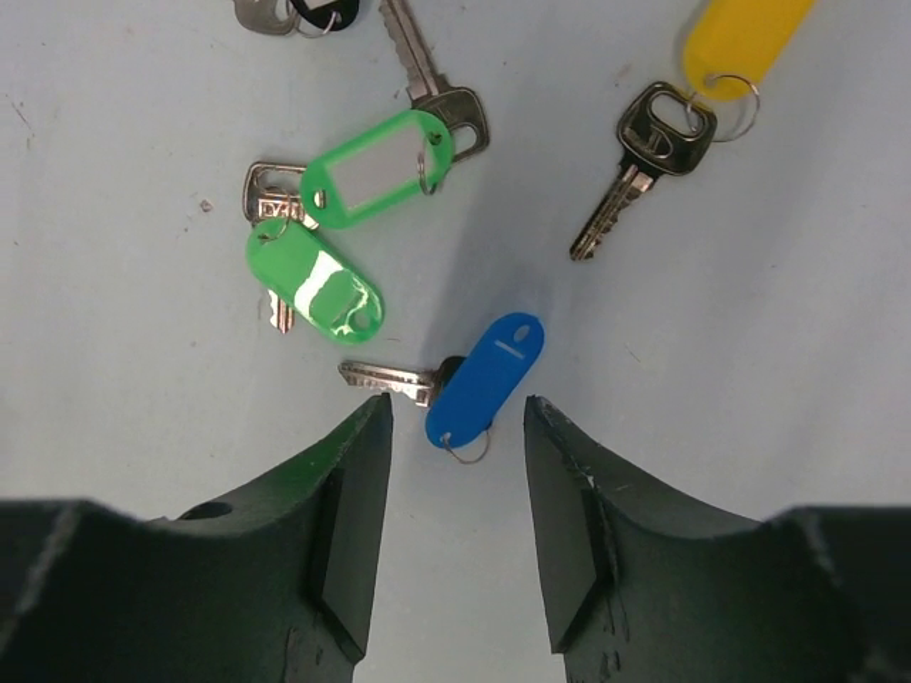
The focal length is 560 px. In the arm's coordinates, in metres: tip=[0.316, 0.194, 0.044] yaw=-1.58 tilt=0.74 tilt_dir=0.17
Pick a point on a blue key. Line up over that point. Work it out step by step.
Blue key: at (501, 359)
Where the gripper would land: (466, 393)
Offset right in the image ≈ 0.010 m
Offset up in the image ≈ 0.010 m
Image right, in the arm's axes = (cos(yaw), sin(yaw)) = (cos(-1.58), sin(-1.58)) = (-0.009, -1.000)
Image up, in the arm's axes = (-sin(yaw), cos(yaw)) = (1.000, -0.009)
Move = offset right · image right + offset up · image up = 0.010 · (-0.009, -1.000) + 0.010 · (1.000, -0.009) = (0.010, -0.010) m
Goal = tip + move = (0.316, 0.194) + (0.010, -0.010) = (0.326, 0.184) m
Distance to move = √(0.010² + (-0.010)²) = 0.014 m
Lined up before the move (within 0.02 m)? 0.014 < 0.02, so yes
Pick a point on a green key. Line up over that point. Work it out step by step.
Green key: at (308, 276)
Where the gripper would land: (466, 393)
Offset right in the image ≈ -0.051 m
Offset up in the image ≈ 0.035 m
Image right, in the arm's axes = (cos(yaw), sin(yaw)) = (cos(-1.58), sin(-1.58)) = (-0.009, -1.000)
Image up, in the arm's axes = (-sin(yaw), cos(yaw)) = (1.000, -0.009)
Move = offset right · image right + offset up · image up = -0.051 · (-0.009, -1.000) + 0.035 · (1.000, -0.009) = (0.035, 0.051) m
Goal = tip + move = (0.316, 0.194) + (0.035, 0.051) = (0.351, 0.245) m
Distance to move = √(0.035² + 0.051²) = 0.062 m
Lined up before the move (within 0.02 m)? 0.062 ≥ 0.02, so no
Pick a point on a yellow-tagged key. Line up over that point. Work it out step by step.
Yellow-tagged key: at (738, 39)
Where the gripper would land: (466, 393)
Offset right in the image ≈ 0.070 m
Offset up in the image ≈ 0.096 m
Image right, in the arm's axes = (cos(yaw), sin(yaw)) = (cos(-1.58), sin(-1.58)) = (-0.009, -1.000)
Image up, in the arm's axes = (-sin(yaw), cos(yaw)) = (1.000, -0.009)
Move = offset right · image right + offset up · image up = 0.070 · (-0.009, -1.000) + 0.096 · (1.000, -0.009) = (0.095, -0.071) m
Goal = tip + move = (0.316, 0.194) + (0.095, -0.071) = (0.411, 0.123) m
Distance to move = √(0.095² + (-0.071)²) = 0.119 m
Lined up before the move (within 0.02 m)? 0.119 ≥ 0.02, so no
